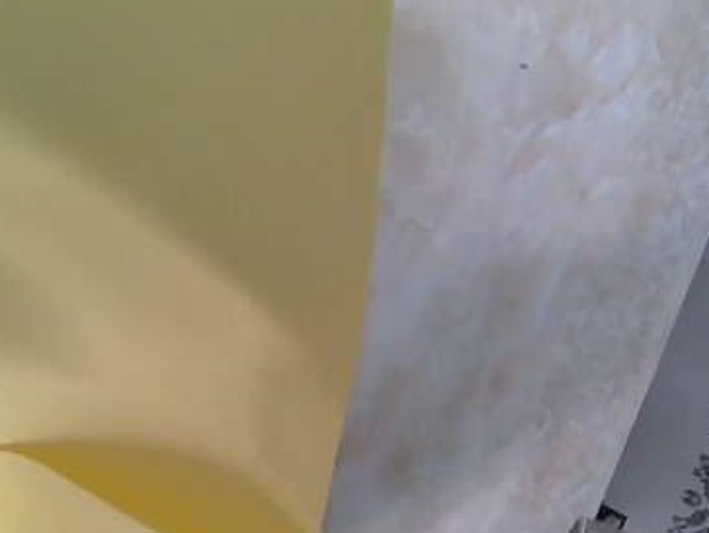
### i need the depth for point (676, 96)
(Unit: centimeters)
37.2 cm

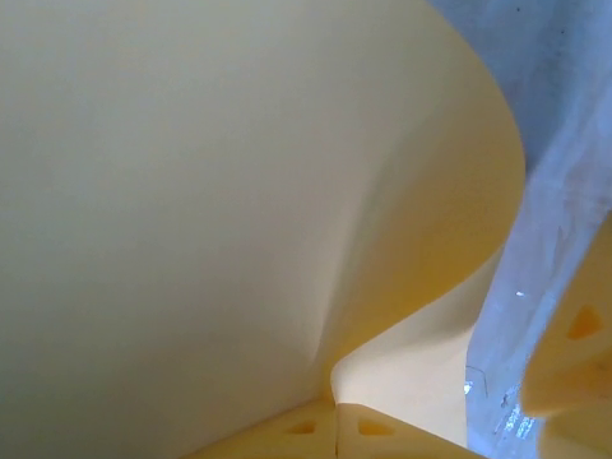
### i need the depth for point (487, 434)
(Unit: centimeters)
16.6 cm

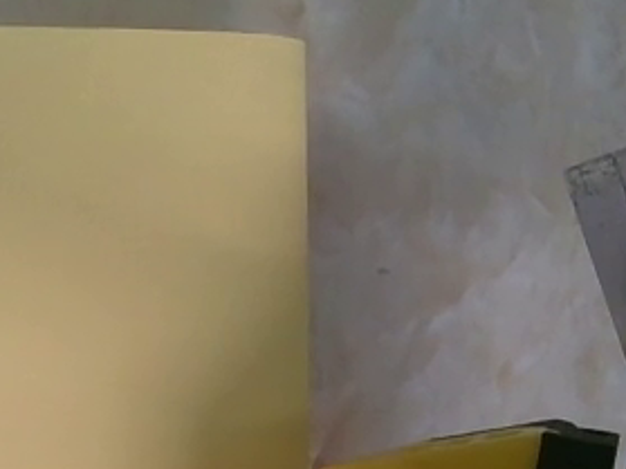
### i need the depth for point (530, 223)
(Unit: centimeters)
35.4 cm

